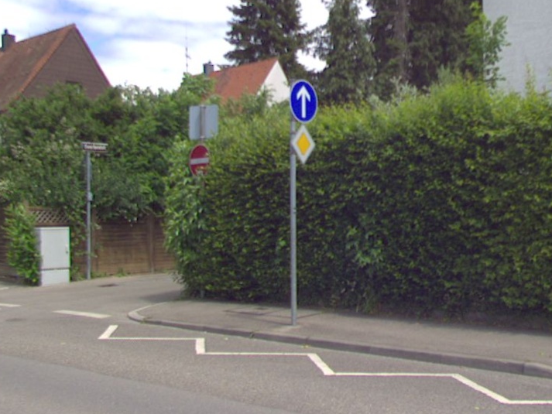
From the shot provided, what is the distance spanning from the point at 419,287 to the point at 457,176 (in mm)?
1637

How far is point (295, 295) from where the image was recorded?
41.7ft

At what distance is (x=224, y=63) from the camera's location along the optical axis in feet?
197

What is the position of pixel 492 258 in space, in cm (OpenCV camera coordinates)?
(287, 66, 1003)

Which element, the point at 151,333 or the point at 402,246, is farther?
the point at 151,333

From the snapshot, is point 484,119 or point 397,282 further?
point 397,282

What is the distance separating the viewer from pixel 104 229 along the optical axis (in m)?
21.0

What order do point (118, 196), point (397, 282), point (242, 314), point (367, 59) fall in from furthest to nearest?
point (367, 59) → point (118, 196) → point (242, 314) → point (397, 282)

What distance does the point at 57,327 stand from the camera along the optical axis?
41.5 feet

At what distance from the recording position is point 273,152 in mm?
12977

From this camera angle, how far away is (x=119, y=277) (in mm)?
21159

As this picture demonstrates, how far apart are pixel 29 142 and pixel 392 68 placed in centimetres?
1610

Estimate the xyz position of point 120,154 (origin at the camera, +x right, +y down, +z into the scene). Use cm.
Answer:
(-429, -143, 2195)

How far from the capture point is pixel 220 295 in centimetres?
1374

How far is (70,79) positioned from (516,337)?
35305 millimetres

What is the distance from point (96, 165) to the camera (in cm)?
2174

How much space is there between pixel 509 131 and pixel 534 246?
159 centimetres

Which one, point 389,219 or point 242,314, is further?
point 242,314

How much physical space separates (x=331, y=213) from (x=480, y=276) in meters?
2.74

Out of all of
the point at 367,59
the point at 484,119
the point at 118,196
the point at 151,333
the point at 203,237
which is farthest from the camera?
the point at 367,59

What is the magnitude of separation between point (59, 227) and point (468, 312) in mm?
12597

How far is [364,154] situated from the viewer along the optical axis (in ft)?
37.8

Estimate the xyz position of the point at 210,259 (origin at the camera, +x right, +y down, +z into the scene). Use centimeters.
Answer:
(-112, 90, 1376)
